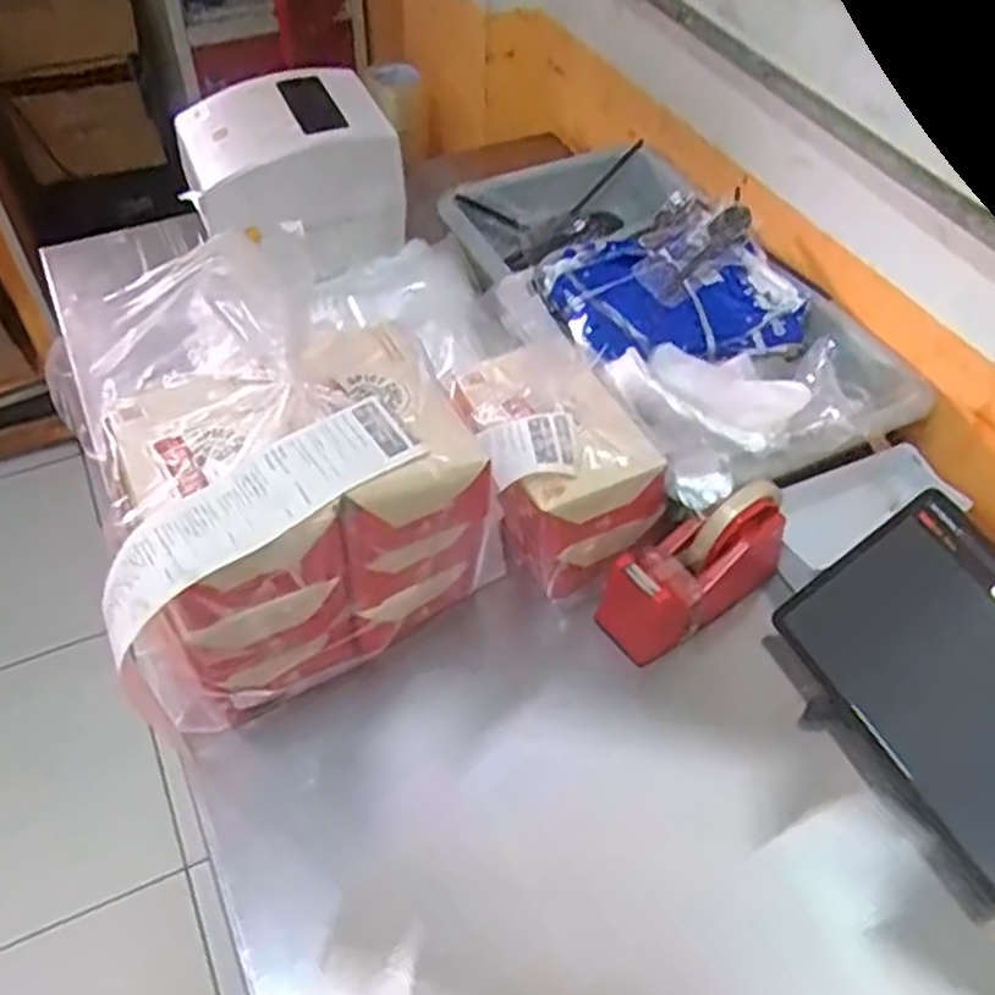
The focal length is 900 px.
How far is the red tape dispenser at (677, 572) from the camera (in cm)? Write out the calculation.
Endpoints: (596, 624), (780, 499)
Real size ≈ 18.0 cm
Apparent size = √((780 − 596)² + (624 − 499)²) = 222 px
Depth = focal length × real size ÷ apparent size = 900 × 18.0 ÷ 222 = 73.0 cm
